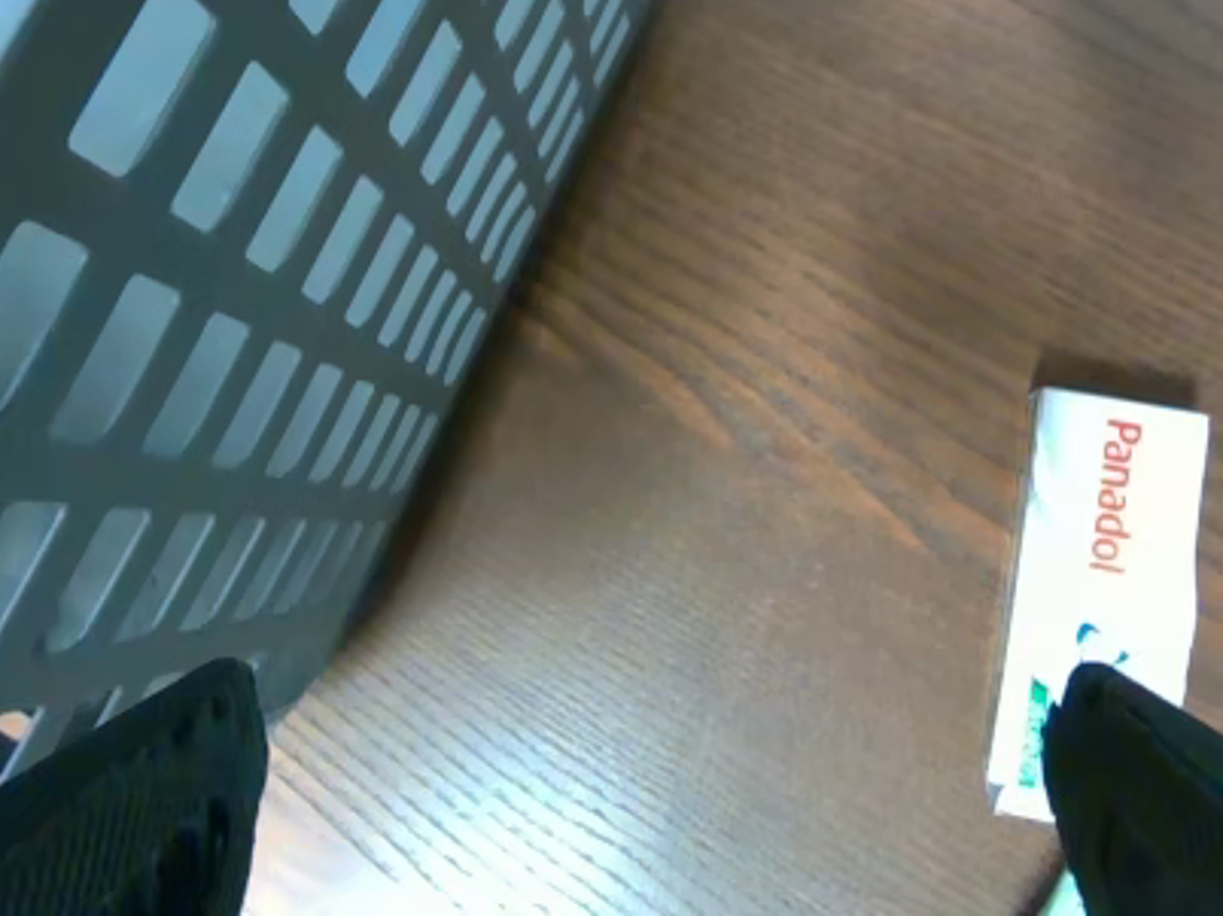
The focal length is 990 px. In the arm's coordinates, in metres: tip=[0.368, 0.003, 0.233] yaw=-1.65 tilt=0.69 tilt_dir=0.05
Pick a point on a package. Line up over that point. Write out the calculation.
Package: at (1108, 524)
Where the gripper would land: (714, 636)
Gap right in the image ~ 0.120 m
Gap up in the image ~ 0.036 m
Image right, in the arm's axes = (cos(yaw), sin(yaw)) = (cos(-1.65), sin(-1.65)) = (-0.079, -0.997)
Image up, in the arm's axes = (-sin(yaw), cos(yaw)) = (0.997, -0.079)
Move = gap right * image right + gap up * image up = 0.120 * (-0.079, -0.997) + 0.036 * (0.997, -0.079) = (0.026, -0.122) m
Goal = tip + move = (0.368, 0.003) + (0.026, -0.122) = (0.394, -0.119) m
Distance to move = sqrt(0.026**2 + (-0.122)**2) = 0.125 m
Lined up before the move (within 0.02 m)? 0.125 >= 0.02, so no
